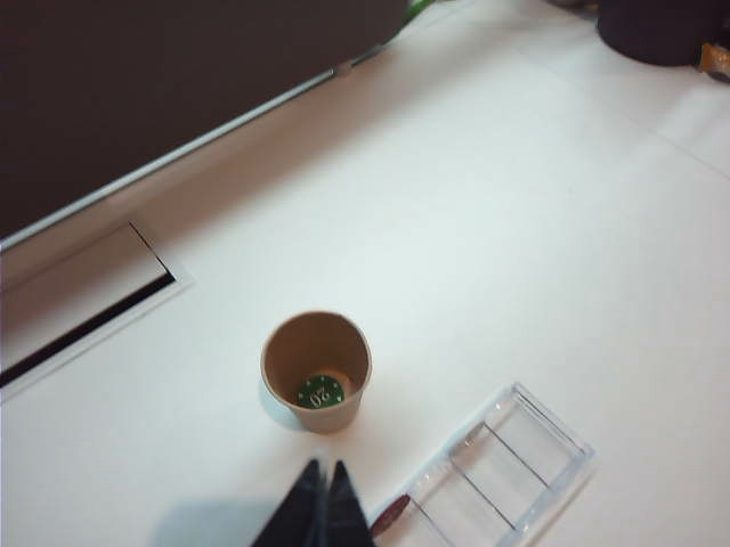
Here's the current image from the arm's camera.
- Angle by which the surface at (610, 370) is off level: 0 degrees
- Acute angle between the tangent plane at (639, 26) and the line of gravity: 5 degrees
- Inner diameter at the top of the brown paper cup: 7 cm
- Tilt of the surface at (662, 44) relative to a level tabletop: 85 degrees
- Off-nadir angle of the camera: 32 degrees
